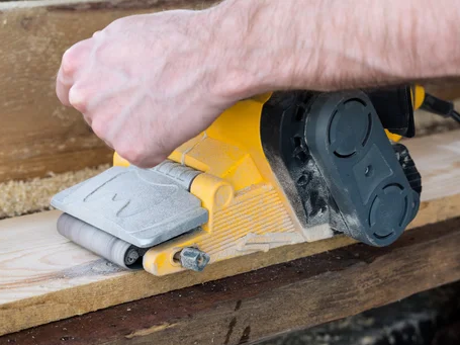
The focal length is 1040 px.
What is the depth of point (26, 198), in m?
0.987
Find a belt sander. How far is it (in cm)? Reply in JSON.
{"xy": [257, 183], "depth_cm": 83.4}
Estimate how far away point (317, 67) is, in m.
0.703
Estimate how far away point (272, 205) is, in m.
0.840
